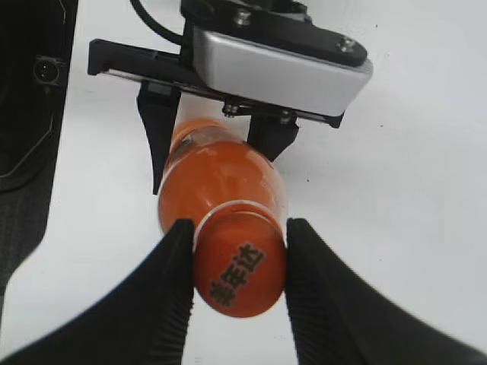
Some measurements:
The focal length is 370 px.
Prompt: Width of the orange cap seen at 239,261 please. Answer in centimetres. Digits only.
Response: 2.7

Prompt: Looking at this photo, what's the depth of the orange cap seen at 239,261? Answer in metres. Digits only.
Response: 0.102

